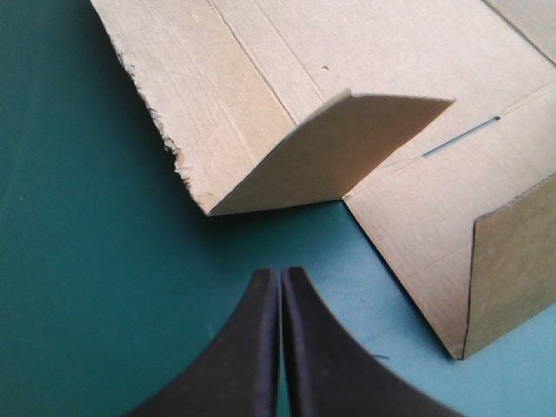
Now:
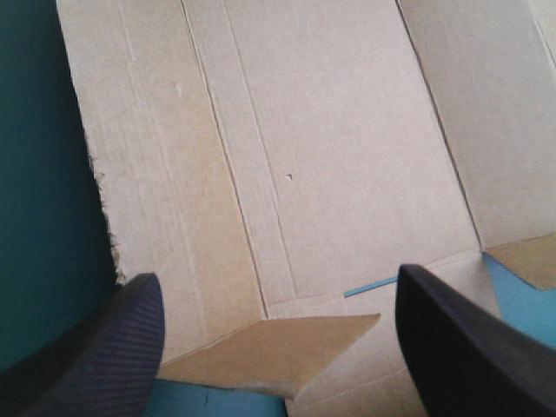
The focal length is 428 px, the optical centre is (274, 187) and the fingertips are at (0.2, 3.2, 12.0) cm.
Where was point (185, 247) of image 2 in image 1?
[230, 123]
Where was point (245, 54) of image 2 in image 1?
out of view
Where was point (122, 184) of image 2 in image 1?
[153, 74]
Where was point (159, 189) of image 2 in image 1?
[192, 80]
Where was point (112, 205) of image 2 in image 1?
[147, 87]
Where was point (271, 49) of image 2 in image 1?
out of view
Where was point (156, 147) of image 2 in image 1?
[182, 51]
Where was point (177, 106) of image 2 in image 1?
[196, 27]
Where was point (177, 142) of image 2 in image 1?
[202, 49]
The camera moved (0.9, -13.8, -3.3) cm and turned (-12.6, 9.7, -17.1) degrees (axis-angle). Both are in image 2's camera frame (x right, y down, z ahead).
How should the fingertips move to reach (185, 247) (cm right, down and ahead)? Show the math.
Same point in image 1: (230, 123)
Lens distortion: small
Corrected for the turn = (230, 123) rotated by (12.6, -9.7, 17.1) degrees = (188, -3)
Shift in y = -3 − 247 = -250 px
Pixels from centre = -3 − 187 = -190 px
Depth = (focal length × move down − pixels from centre × move ahead) ÷ shift = (428 × (-13.8) − (-190) × (-3.3)) ÷ (-250) = (-5906.4 − 627) ÷ (-250) = -6533.4 ÷ (-250) = 26.1 cm
Right of the camera = (x − centre x) × depth ÷ focal length = (185 − 274) × 26.1 ÷ 428 = -5.4 cm
Down from the camera = (y − centre y) × depth ÷ focal length = (247 − 187) × 26.1 ÷ 428 = 3.7 cm
Offset = (right, down, depth) − fingertips = (-5.4, 3.7, 26.1) − (0.2, 3.2, 12.0) = (-5.6, 0.5, 14.1) cm
Between the fingers? no
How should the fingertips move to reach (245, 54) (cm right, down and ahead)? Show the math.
Same point in image 1: out of view, so can't triangulate
Depth by eye ≈ 33.6 cm
Right of the camera = (x − centre x) × depth ÷ focal length = (245 − 274) × 33.6 ÷ 428 = -2.3 cm
Down from the camera = (y − centre y) × depth ÷ focal length = (54 − 187) × 33.6 ÷ 428 = -10.4 cm
Offset = (right, down, depth) − fingertips = (-2.3, -10.4, 33.6) − (0.2, 3.2, 12.0) = (-2.5, -13.6, 21.6) cm
Between the fingers? no
